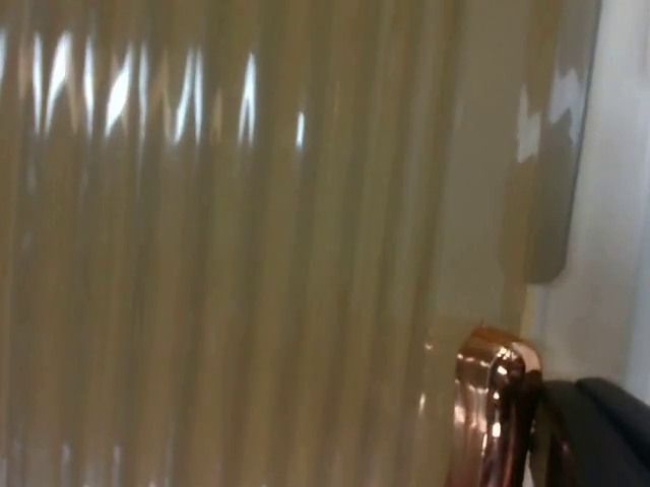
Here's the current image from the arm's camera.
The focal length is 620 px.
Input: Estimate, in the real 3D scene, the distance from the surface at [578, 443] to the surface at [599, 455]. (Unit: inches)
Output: 0.2 inches
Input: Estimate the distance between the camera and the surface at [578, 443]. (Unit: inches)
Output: 4.6 inches
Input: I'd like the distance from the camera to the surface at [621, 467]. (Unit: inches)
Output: 4.3 inches
